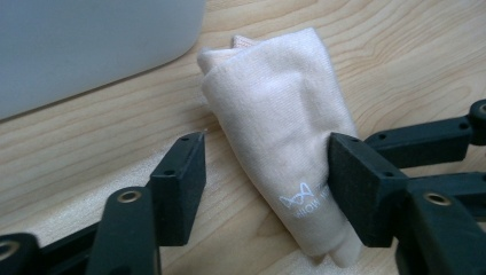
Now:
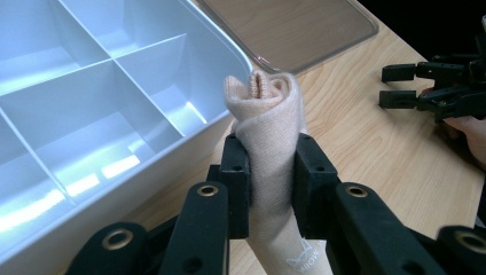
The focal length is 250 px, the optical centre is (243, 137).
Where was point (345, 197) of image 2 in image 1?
on the gripper
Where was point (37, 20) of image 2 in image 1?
out of view
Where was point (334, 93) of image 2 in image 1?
[394, 23]
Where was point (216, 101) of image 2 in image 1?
out of view
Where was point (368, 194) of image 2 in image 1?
on the gripper
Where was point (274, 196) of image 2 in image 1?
moved
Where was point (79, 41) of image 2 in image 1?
out of view
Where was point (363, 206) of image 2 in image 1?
on the gripper
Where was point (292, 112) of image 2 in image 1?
moved
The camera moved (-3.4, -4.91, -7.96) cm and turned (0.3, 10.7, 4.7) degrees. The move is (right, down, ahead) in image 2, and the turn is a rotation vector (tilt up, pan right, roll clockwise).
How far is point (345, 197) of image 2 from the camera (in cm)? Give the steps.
Match in image 1: it moves with the camera, so can't triangulate
Estimated depth ≈ 6.6 cm
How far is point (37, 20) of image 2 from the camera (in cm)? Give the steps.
Match in image 1: out of view, so can't triangulate
Estimated depth ≈ 18.0 cm
